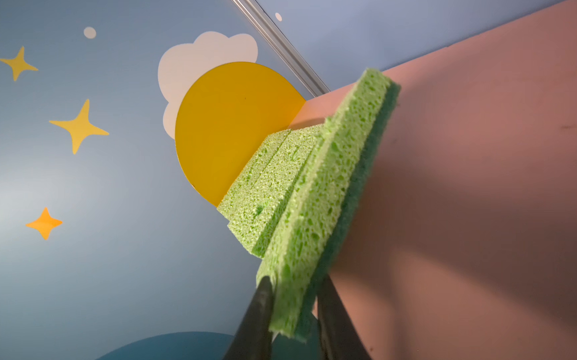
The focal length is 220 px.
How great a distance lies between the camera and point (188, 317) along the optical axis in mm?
665

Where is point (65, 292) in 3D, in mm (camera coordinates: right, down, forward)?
(-512, 239, 546)

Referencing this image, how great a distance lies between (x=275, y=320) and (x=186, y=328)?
0.733m

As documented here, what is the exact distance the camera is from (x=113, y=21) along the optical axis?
45.3 centimetres

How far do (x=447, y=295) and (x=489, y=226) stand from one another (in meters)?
0.029

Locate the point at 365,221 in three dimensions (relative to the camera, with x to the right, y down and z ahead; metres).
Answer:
(0.044, 0.021, 0.130)

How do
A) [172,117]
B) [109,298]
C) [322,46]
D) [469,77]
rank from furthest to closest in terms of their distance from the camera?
1. [109,298]
2. [172,117]
3. [322,46]
4. [469,77]

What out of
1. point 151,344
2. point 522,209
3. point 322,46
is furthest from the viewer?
point 151,344

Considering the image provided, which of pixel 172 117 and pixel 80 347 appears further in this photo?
pixel 80 347

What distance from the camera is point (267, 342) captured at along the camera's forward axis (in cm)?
8.0

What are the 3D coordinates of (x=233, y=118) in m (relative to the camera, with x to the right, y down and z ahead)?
(-0.075, -0.081, 0.300)

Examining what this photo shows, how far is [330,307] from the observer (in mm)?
77

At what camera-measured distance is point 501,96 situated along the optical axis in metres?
0.109

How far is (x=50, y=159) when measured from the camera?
47.7 centimetres

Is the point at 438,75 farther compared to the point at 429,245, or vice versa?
the point at 438,75

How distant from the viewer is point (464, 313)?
0.078 m

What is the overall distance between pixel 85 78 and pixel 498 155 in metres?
0.669

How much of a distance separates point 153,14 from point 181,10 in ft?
0.205

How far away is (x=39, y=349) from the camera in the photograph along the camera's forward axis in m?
0.556

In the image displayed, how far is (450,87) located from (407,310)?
0.127 m

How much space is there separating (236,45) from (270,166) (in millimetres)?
457

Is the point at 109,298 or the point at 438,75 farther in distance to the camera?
the point at 109,298

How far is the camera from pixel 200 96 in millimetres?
280
